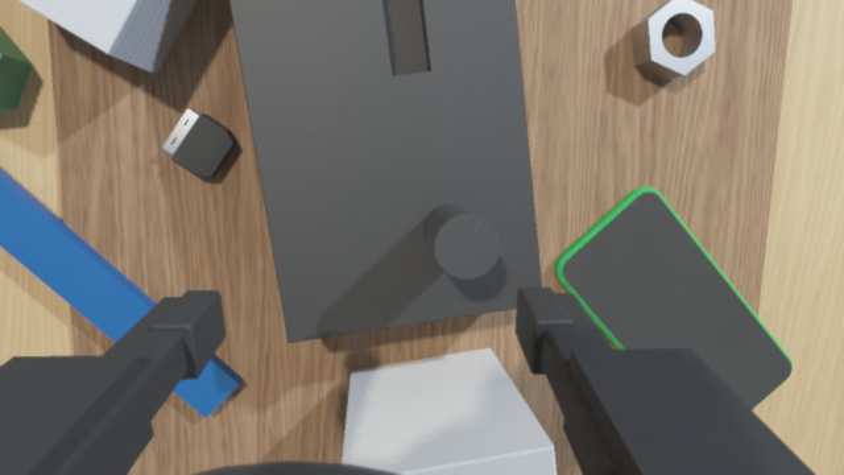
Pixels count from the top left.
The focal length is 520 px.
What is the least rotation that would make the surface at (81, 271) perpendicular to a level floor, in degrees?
About 90 deg.

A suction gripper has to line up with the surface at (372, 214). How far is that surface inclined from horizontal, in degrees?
About 0 deg.

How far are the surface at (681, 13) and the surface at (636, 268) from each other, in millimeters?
About 126 mm.

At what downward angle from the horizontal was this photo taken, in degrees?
About 80 deg.

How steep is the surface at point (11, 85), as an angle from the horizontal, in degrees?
About 90 deg.

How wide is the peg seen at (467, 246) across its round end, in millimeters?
About 23 mm.

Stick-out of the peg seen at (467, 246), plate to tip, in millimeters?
About 43 mm.

